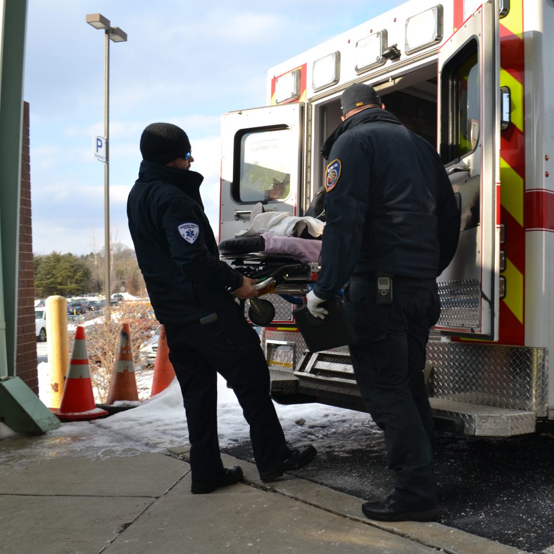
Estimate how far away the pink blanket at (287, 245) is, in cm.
374.8
